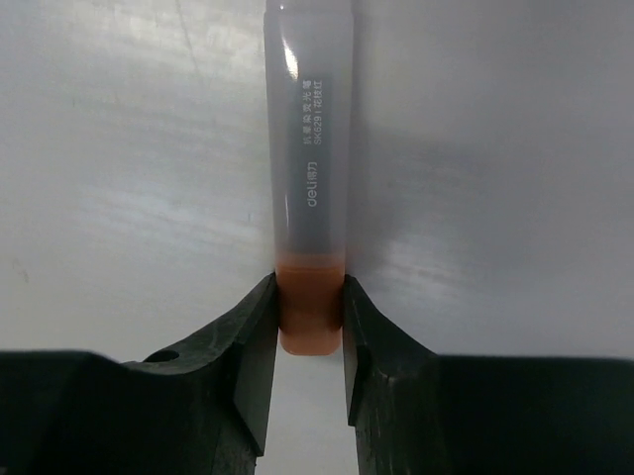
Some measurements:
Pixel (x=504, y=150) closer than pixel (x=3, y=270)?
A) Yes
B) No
A)

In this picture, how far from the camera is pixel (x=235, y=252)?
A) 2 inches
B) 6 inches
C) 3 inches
B)

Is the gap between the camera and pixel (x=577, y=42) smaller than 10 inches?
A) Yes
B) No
A)

